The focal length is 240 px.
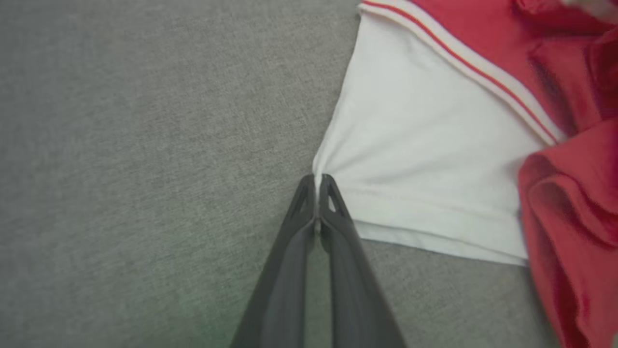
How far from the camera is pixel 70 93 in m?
0.114

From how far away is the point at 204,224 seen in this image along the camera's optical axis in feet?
0.324

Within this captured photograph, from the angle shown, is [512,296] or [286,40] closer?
[512,296]

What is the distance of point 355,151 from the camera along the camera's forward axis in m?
0.113

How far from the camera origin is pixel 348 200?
0.106 metres

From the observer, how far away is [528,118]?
0.123 meters

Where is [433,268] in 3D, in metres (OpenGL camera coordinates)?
(0.055, -0.045, -0.102)

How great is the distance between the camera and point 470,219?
10.9 centimetres

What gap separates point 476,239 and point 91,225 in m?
0.169

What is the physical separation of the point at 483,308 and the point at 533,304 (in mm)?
26

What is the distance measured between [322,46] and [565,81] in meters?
0.136

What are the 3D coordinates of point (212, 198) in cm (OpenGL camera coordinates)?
(-4.2, -1.4, -10.2)

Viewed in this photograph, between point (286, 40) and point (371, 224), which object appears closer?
point (371, 224)

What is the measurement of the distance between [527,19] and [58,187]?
26.2cm

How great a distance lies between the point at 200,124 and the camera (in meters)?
0.112

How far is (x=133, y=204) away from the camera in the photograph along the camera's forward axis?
99 millimetres

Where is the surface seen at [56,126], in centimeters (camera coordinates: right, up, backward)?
(-12.1, 1.9, -10.8)

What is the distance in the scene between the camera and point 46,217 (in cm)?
9.5

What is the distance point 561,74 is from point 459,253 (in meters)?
0.116

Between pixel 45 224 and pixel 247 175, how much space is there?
8.8 centimetres

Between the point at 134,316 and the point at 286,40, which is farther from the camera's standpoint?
the point at 286,40
